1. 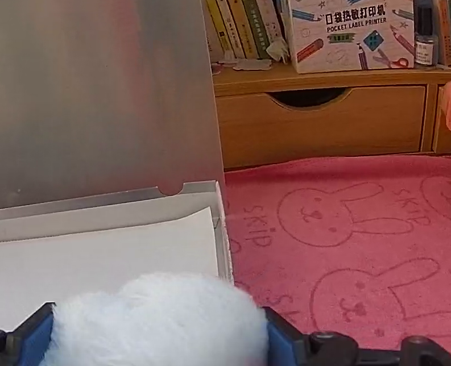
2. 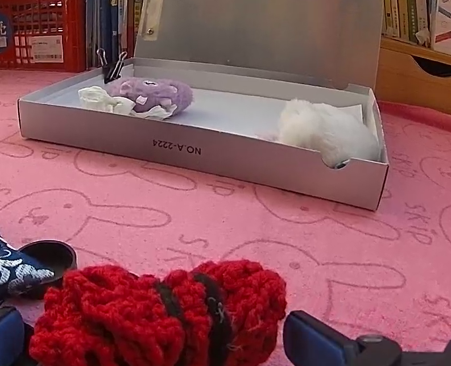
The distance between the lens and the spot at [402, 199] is 30 centimetres.
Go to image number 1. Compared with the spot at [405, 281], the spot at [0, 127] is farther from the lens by 8 centimetres.
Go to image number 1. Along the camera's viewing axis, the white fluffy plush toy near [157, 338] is 10 centimetres out.
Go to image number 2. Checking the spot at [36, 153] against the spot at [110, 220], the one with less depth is the spot at [110, 220].
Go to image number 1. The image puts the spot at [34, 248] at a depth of 32 centimetres.
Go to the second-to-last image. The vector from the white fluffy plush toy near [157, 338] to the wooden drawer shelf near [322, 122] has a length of 31 centimetres.
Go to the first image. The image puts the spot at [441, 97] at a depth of 36 centimetres.
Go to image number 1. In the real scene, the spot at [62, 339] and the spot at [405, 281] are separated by 24 centimetres, point to point.
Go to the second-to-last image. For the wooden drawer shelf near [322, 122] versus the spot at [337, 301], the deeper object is the wooden drawer shelf near [322, 122].
